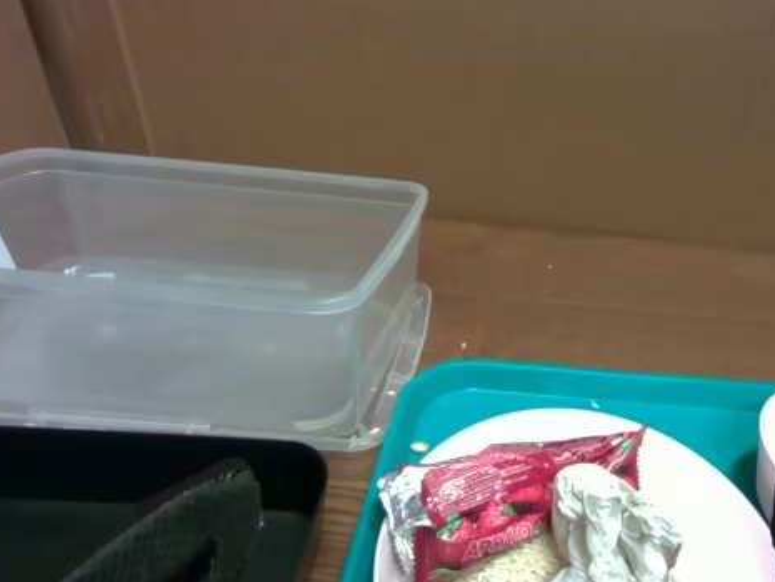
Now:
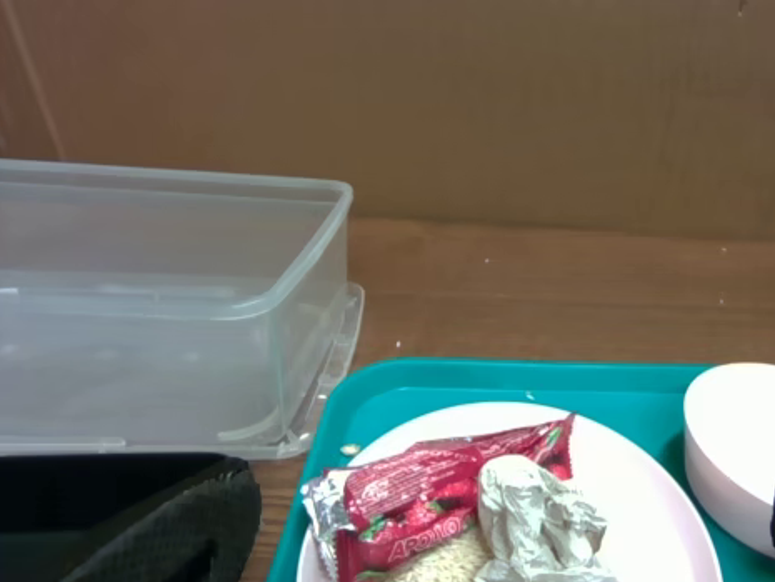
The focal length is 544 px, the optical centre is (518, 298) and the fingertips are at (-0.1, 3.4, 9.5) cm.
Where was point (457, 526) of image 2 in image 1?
[529, 530]
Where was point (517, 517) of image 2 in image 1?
[597, 527]
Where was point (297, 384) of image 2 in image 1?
[368, 379]
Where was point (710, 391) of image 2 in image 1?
out of view
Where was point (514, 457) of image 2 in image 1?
[589, 466]
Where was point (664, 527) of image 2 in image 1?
[739, 547]
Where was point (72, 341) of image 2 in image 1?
[169, 326]
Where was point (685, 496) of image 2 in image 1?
[758, 515]
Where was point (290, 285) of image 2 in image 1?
[374, 284]
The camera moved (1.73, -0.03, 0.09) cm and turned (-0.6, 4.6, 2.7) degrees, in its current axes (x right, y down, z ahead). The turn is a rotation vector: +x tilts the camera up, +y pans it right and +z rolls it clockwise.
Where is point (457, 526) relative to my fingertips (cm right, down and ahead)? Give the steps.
Same point in image 1: (529, 530)
Lens distortion: small
With the camera's turn undone = (529, 530) rotated by (0.6, -4.6, -2.7) degrees = (496, 524)
Disparity in x = 496 - 457 = 39 px
Pixels from centre = 496 - 518 = -22 px
Depth = (focal length · move right - pixels from centre · move ahead) / disparity = (544 · 1.73 - (-22) · 0.09) / 39 = (941.12 - (-1.98)) / 39 = 943.1 / 39 = 24.2 cm
Right of the camera = (x - centre x) · depth / focal length = (457 - 518) · 24.2 / 544 = -2.7 cm
Down from the camera = (y - centre y) · depth / focal length = (526 - 298) · 24.2 / 544 = 10.1 cm
Offset = (right, down, depth) - fingertips = (-2.7, 10.1, 24.2) - (-0.1, 3.4, 9.5) = (-2.6, 6.7, 14.7) cm
Would closing now pinch that exact spot? no
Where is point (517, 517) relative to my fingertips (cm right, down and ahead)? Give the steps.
Same point in image 1: (597, 527)
Lens distortion: small
With the camera's turn undone = (597, 527) rotated by (0.6, -4.6, -2.7) degrees = (563, 515)
Disparity in x = 563 - 517 = 46 px
Pixels from centre = 563 - 518 = 45 px
Depth = (focal length · move right - pixels from centre · move ahead) / disparity = (544 · 1.73 - 45 · 0.09) / 46 = (941.12 - 4.05) / 46 = 937.07 / 46 = 20.4 cm
Right of the camera = (x - centre x) · depth / focal length = (517 - 518) · 20.4 / 544 = 0.0 cm
Down from the camera = (y - centre y) · depth / focal length = (517 - 298) · 20.4 / 544 = 8.2 cm
Offset = (right, down, depth) - fingertips = (0.0, 8.2, 20.4) - (-0.1, 3.4, 9.5) = (0.1, 4.8, 10.9) cm
Would closing now pinch that exact spot? no
